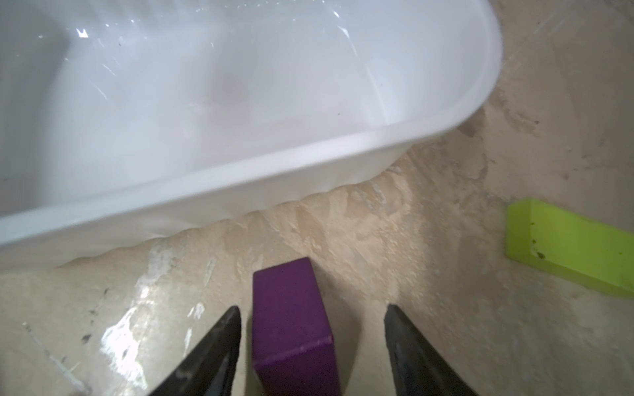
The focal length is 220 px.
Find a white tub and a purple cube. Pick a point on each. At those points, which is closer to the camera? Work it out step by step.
White tub: at (186, 113), depth ≈ 13.5 cm
Purple cube: at (294, 343), depth ≈ 7.9 cm
Comparison: 7.9 < 13.5
Answer: purple cube
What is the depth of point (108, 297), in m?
0.104
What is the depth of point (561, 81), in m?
0.169
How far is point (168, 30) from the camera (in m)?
0.149
